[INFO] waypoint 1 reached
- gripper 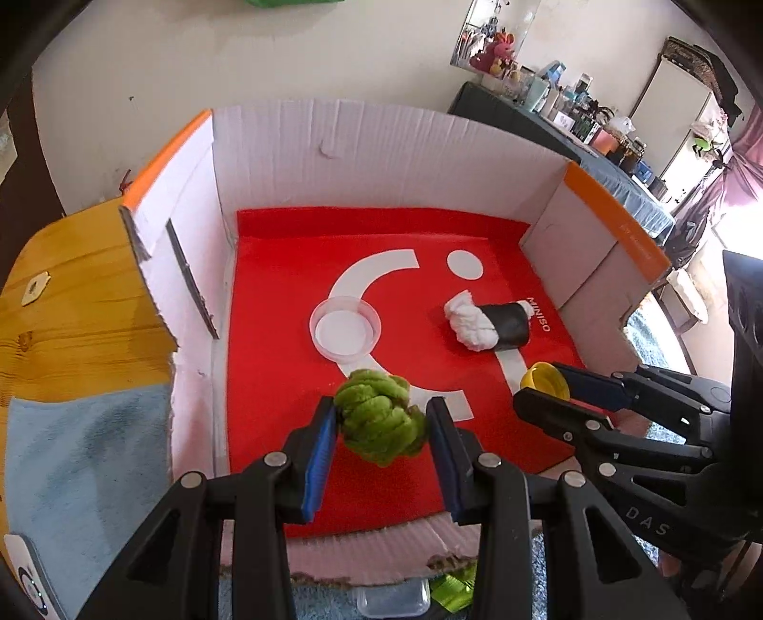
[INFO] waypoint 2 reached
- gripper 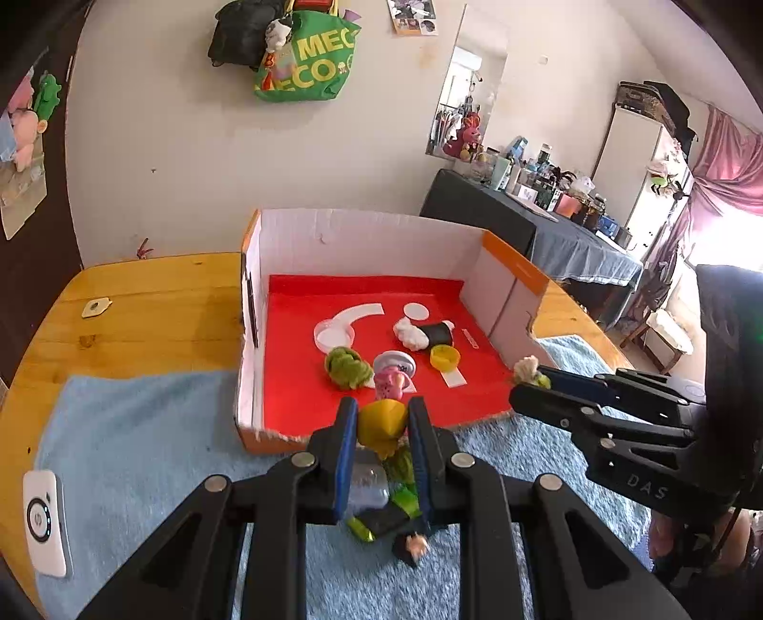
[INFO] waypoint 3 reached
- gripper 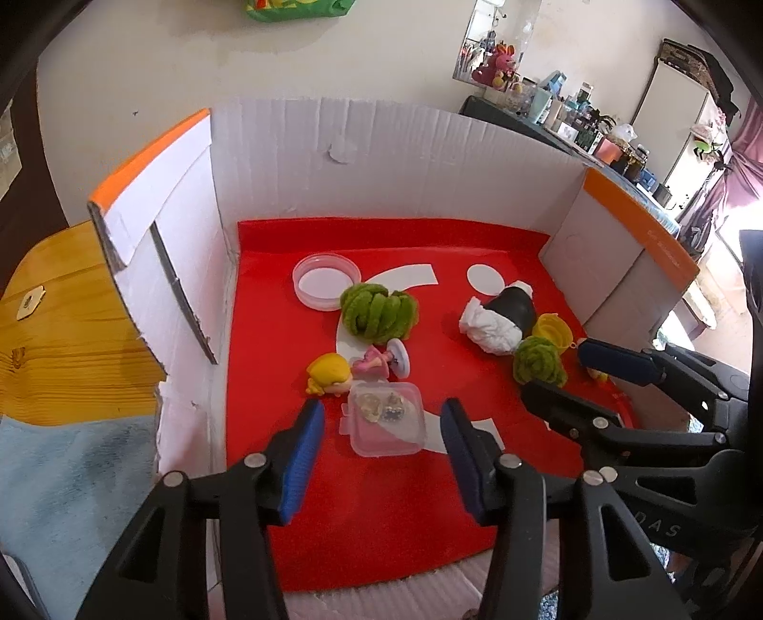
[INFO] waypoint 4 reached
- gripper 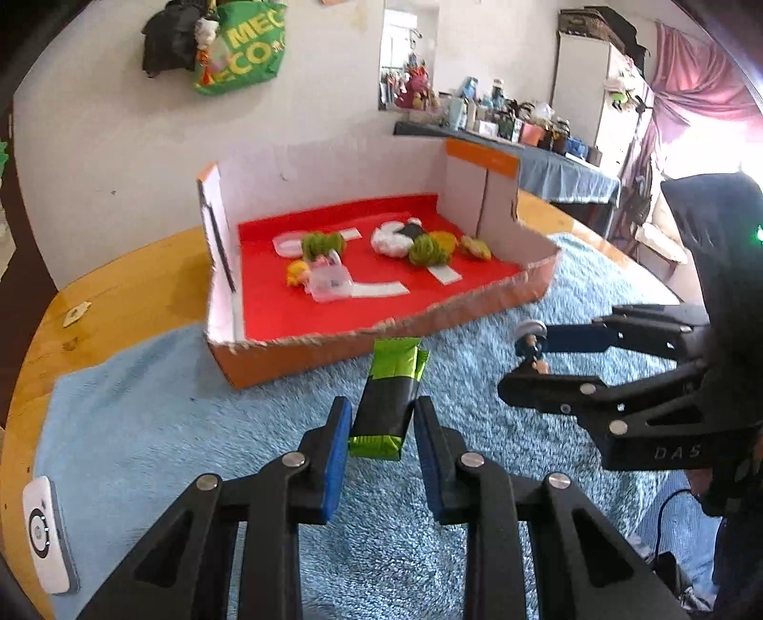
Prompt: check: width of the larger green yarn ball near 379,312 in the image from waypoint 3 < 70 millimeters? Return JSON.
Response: {"result": true}

